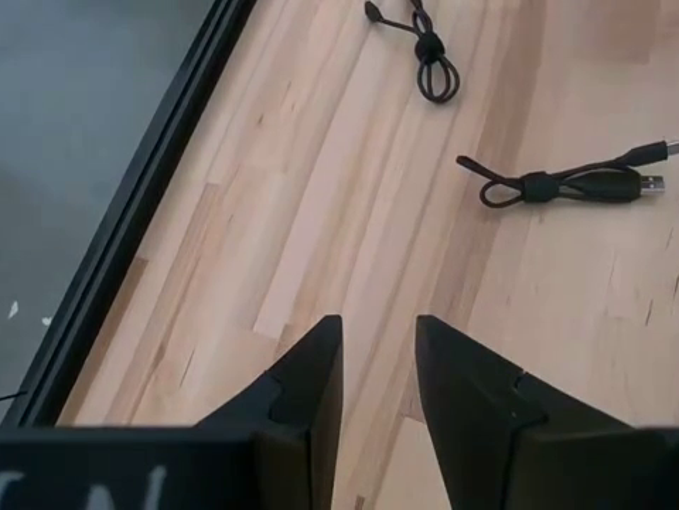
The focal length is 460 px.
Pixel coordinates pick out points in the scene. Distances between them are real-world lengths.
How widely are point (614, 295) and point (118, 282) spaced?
1.172 feet

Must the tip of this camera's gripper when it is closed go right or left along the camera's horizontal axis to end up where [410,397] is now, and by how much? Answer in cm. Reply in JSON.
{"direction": "right", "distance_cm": 3.3}

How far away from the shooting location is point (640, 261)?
26.3cm

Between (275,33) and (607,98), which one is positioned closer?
(607,98)

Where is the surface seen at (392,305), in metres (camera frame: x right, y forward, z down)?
(0.035, 0.299, 0.033)

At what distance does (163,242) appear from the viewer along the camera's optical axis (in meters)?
0.38

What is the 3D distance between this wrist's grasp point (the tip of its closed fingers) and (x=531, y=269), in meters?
0.20

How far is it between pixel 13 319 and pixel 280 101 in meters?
1.65

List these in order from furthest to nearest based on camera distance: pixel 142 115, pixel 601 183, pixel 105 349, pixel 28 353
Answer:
pixel 142 115 > pixel 28 353 > pixel 105 349 > pixel 601 183

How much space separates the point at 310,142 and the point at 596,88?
0.21 meters

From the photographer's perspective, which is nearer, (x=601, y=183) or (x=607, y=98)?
(x=601, y=183)

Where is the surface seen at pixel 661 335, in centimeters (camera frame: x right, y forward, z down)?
(17.6, 24.7, 4.4)

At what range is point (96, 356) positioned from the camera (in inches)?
14.07

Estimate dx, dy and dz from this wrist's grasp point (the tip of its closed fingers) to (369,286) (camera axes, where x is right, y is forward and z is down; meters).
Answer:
(0.010, 0.199, 0.001)

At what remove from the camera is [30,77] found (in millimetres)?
2075

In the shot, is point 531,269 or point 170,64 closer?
point 531,269

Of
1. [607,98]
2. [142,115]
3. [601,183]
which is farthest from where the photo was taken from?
[142,115]

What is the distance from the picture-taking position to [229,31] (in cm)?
43.3

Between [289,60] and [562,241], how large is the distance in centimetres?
27.5

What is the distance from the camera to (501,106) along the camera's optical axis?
32.4 centimetres

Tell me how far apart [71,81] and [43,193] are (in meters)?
0.55

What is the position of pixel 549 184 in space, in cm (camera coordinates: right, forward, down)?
(13.1, 28.5, -4.4)

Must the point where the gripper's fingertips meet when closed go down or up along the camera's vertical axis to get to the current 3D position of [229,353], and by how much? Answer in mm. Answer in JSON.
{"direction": "down", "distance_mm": 49}

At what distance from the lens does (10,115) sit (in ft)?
6.62

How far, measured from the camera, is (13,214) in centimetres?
177.8

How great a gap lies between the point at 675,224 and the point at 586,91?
4.23 inches

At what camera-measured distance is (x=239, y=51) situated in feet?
1.41
